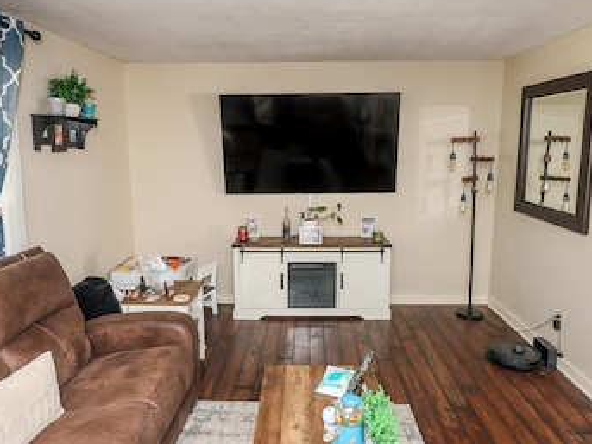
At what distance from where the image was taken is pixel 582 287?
295 centimetres

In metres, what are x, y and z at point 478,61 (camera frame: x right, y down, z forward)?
(1.76, -1.56, 4.06)

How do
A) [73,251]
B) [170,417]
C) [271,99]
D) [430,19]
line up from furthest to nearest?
[271,99] > [73,251] > [430,19] > [170,417]

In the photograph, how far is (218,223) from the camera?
441cm

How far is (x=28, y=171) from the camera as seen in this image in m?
2.74

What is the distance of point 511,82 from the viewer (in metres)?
3.91

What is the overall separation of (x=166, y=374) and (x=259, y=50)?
8.58ft

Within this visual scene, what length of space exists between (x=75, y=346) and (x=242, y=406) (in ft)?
3.48

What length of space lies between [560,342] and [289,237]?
94.7 inches

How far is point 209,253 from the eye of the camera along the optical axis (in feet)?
14.7

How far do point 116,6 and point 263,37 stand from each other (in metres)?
1.06

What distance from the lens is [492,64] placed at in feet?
13.4

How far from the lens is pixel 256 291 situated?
4.09 m

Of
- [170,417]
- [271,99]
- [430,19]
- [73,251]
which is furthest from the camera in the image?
[271,99]

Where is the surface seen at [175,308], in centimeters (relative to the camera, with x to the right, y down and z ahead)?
(-85, 60, 302)

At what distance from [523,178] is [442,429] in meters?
2.26

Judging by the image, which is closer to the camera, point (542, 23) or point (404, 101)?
point (542, 23)

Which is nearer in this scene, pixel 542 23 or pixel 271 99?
pixel 542 23

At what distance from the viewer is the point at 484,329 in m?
3.89

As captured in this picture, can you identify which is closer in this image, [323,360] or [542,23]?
[542,23]

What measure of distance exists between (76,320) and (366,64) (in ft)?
10.8

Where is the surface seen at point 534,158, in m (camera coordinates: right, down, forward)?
(1.98, -0.54, 3.53)

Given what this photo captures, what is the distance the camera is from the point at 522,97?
3686 millimetres
